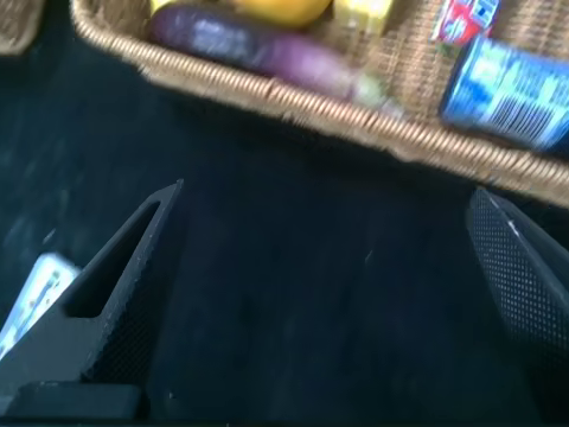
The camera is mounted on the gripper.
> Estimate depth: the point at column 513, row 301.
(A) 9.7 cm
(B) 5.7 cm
A
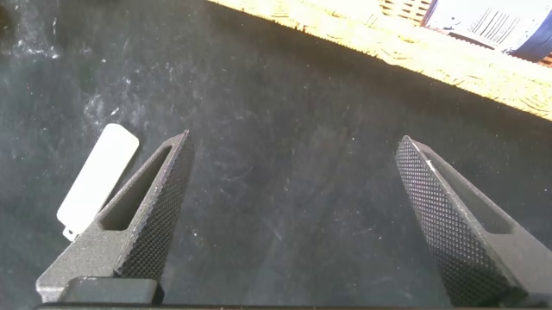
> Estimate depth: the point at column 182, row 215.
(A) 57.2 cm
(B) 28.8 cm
B
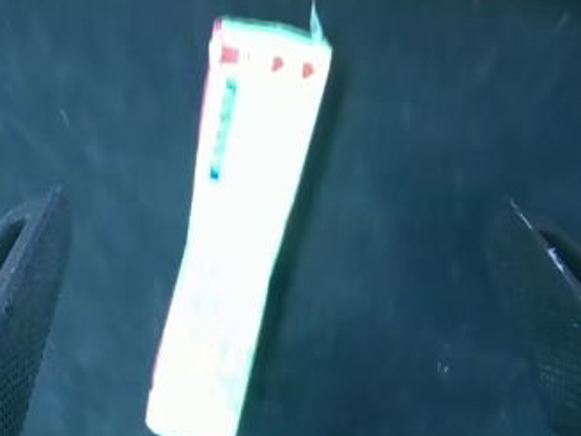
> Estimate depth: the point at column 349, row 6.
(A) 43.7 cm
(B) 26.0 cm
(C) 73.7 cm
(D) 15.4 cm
D
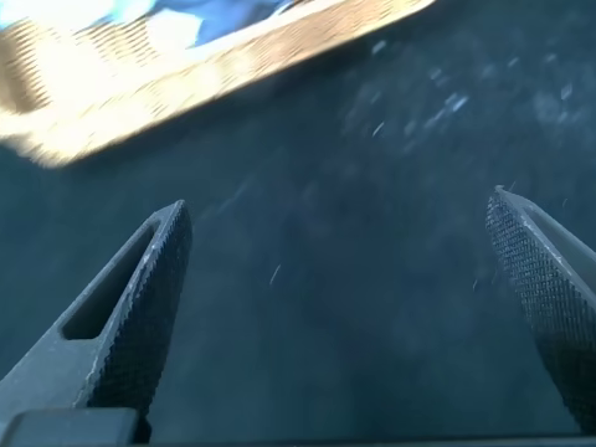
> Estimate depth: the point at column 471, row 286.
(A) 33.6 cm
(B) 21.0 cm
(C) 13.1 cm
A
